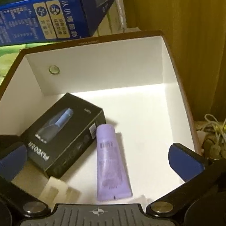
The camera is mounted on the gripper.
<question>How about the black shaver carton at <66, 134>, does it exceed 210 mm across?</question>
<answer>Nope.</answer>
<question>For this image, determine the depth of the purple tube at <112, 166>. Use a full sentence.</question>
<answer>Along the camera's viewing axis, the purple tube at <112, 166> is 285 mm out.</answer>
